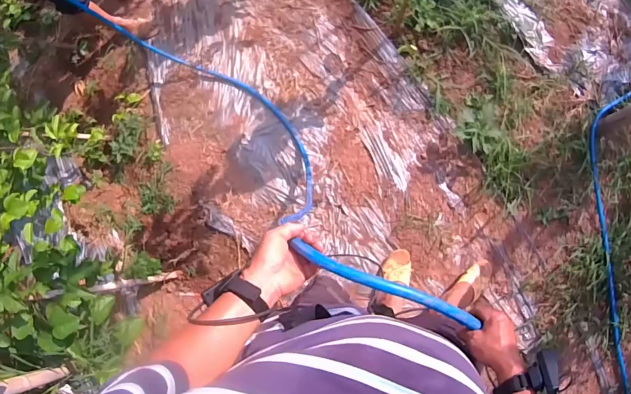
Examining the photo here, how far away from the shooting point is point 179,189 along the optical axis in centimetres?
148.0

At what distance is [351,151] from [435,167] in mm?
307

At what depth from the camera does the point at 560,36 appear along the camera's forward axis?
56.55 inches

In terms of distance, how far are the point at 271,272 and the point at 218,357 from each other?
0.452 feet

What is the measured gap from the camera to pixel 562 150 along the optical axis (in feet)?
4.225

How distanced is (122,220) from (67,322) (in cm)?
59.9

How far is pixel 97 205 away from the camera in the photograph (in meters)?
1.495

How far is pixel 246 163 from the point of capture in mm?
1453

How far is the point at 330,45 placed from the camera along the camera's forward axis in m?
1.530

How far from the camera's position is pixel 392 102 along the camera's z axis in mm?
1458

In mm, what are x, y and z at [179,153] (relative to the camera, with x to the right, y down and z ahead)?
(-523, -162, 1494)

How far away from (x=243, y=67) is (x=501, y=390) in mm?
1419

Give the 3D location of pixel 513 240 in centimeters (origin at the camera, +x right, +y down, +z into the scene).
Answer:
(71.2, 17.3, 132.6)

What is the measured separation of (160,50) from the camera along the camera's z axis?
152.8 cm

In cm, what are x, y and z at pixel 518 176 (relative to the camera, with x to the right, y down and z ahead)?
(72.0, -5.1, 130.1)

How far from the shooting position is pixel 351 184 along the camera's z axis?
141.2cm
